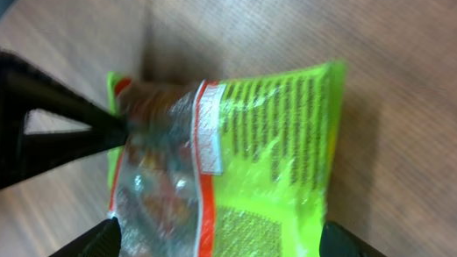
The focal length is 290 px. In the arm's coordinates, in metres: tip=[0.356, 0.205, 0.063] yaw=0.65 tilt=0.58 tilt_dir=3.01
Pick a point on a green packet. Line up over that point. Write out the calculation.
Green packet: pixel (260, 124)
Going straight down, the gripper lands at: (263, 196)
Error right in the picture ≈ -0.001 m
Error up in the picture ≈ 0.036 m
Picture right, in the arm's axes = (cos(yaw), sin(yaw)) = (cos(0.65), sin(0.65)) = (0.796, 0.605)
Picture up, in the arm's axes = (-sin(yaw), cos(yaw)) = (-0.605, 0.796)
Move = error right · picture right + error up · picture up = -0.001 · (0.796, 0.605) + 0.036 · (-0.605, 0.796) = (-0.023, 0.028) m
Goal = tip + move = (0.356, 0.205) + (-0.023, 0.028) = (0.333, 0.233) m
Length of the move = √((-0.023)² + 0.028²) = 0.036 m
Lined up before the move (within 0.02 m)? 0.036 ≥ 0.02, so no
